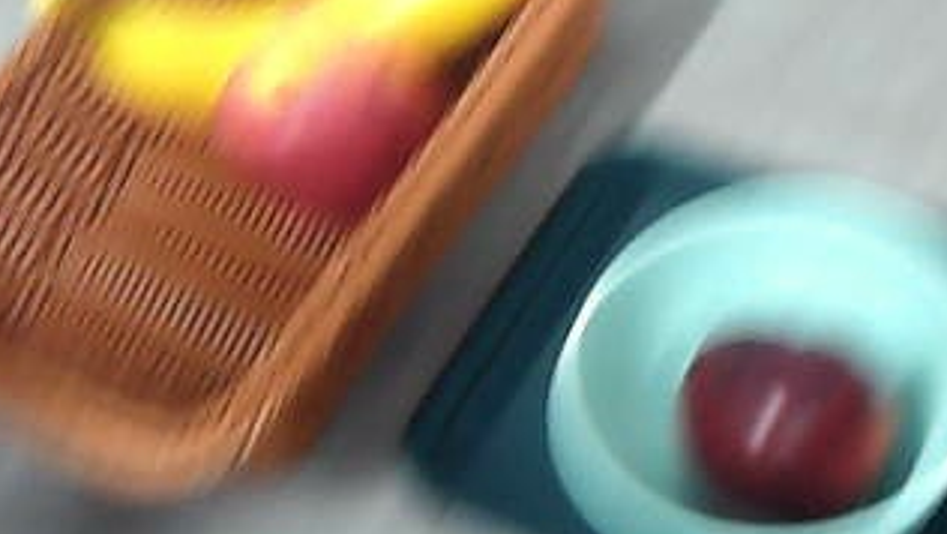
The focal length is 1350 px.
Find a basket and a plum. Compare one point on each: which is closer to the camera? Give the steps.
Basket: pixel (166, 322), depth ≈ 49.5 cm
Plum: pixel (792, 433), depth ≈ 36.0 cm
Compare the depths: 36.0 < 49.5
Closer: plum
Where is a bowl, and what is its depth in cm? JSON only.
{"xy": [837, 262], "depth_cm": 40.0}
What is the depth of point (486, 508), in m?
0.44
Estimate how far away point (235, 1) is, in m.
0.56
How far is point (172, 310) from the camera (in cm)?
49.7
